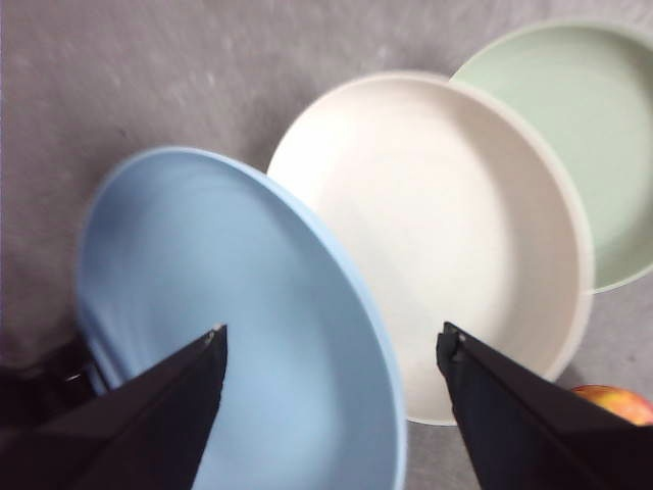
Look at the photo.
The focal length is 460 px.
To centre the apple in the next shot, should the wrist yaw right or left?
right

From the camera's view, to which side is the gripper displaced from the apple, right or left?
left

